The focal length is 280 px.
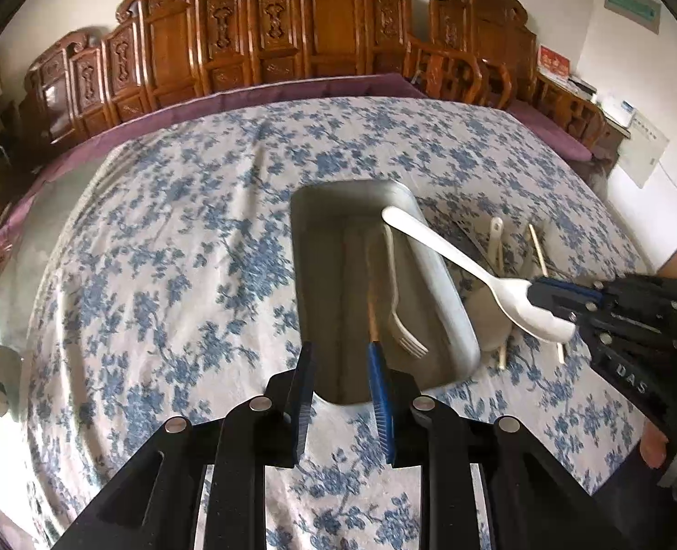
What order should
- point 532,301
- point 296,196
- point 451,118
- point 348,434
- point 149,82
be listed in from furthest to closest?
point 149,82 > point 451,118 > point 296,196 > point 348,434 > point 532,301

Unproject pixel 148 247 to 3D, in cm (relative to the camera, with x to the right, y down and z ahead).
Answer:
(-23.9, -3.6, 29.5)

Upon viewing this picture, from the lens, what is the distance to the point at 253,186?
35.6 cm

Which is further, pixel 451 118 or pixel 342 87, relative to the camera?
pixel 342 87

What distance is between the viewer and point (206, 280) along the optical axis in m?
0.270

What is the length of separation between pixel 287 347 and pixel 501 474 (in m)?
0.203

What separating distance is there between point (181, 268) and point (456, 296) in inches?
10.84

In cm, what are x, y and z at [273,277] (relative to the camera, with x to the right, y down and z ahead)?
(-6.4, 0.2, 27.4)

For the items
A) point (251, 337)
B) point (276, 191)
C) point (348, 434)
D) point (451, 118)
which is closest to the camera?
point (348, 434)

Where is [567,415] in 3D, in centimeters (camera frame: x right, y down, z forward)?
(22.9, 14.0, 18.6)

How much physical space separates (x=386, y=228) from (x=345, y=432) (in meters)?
0.212

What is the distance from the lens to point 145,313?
24.5 cm

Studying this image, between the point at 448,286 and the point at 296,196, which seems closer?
the point at 448,286

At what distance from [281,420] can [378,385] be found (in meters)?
0.038

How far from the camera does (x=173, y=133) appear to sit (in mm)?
469

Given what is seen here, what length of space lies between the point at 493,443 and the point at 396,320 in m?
0.176

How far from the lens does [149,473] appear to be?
42 millimetres

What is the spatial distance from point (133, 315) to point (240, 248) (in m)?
0.143

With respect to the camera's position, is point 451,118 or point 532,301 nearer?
point 532,301

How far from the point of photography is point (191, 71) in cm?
85.0

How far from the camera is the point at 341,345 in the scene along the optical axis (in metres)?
0.236

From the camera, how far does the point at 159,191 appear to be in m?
0.359

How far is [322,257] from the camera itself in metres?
0.287
